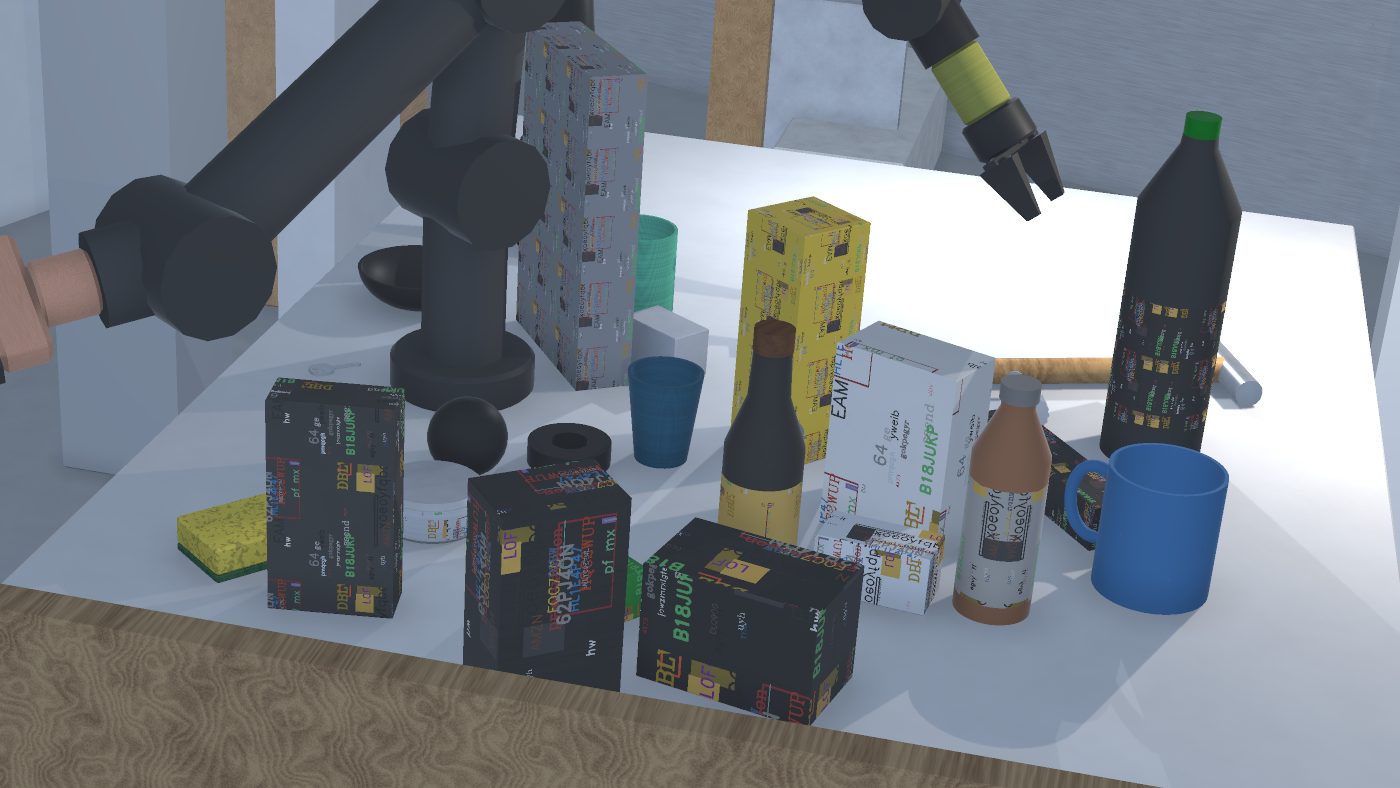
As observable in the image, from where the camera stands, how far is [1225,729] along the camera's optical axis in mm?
1609

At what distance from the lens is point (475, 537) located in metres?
1.515

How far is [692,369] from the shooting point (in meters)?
1.934

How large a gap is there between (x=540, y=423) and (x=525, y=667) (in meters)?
0.498

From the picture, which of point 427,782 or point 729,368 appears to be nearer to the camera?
point 427,782

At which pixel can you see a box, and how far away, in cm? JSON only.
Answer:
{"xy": [804, 291], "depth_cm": 187.3}

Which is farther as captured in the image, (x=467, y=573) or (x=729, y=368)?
(x=729, y=368)

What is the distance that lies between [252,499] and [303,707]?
0.805 metres

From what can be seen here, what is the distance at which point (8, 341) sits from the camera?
1658 millimetres

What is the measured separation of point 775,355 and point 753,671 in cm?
22.4

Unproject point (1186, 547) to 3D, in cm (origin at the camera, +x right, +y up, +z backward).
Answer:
(37.0, -11.7, -173.1)

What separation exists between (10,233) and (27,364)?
287.9 centimetres

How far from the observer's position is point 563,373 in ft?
6.837

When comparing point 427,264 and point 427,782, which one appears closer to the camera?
point 427,782

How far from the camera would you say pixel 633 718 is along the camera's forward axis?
95.0cm

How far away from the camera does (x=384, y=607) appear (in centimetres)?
166.7

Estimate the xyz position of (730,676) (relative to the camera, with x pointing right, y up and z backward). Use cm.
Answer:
(2.1, -19.7, -158.4)

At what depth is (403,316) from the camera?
2.189 meters
